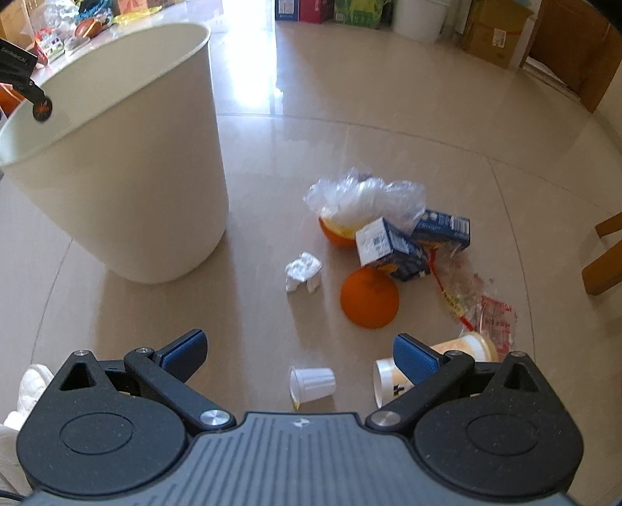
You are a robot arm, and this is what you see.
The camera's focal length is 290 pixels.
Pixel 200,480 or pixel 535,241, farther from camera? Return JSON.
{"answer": "pixel 535,241"}

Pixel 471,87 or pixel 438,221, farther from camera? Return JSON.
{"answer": "pixel 471,87"}

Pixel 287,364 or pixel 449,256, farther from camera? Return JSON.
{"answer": "pixel 449,256"}

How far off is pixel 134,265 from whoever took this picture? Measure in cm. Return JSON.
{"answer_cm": 27.9}

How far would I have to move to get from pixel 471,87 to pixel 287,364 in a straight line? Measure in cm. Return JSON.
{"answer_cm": 102.5}

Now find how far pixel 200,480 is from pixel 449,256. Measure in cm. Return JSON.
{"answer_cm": 41.7}

